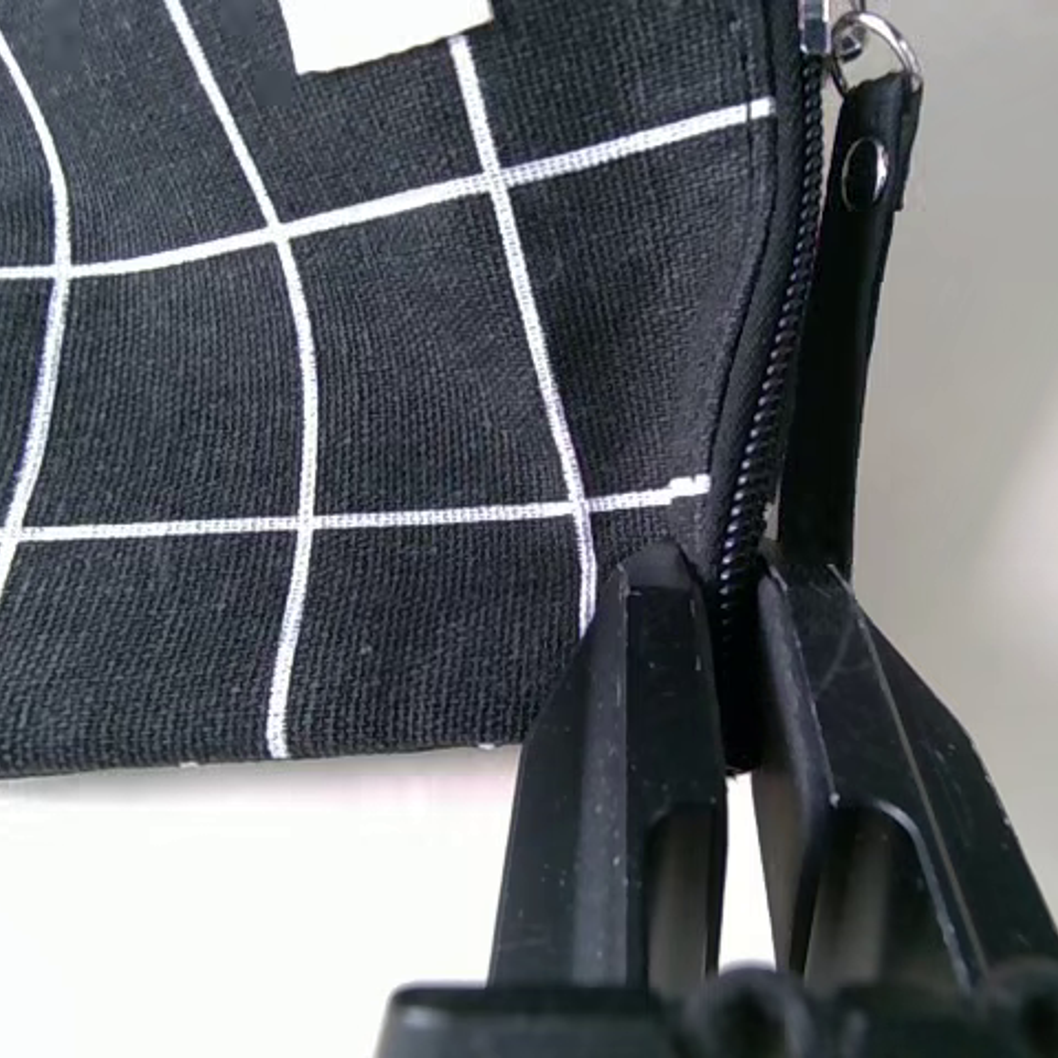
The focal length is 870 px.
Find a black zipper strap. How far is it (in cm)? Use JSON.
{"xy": [876, 131], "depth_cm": 8.5}
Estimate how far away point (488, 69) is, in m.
0.10
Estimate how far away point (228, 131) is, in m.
0.12
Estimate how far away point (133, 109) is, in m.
0.13
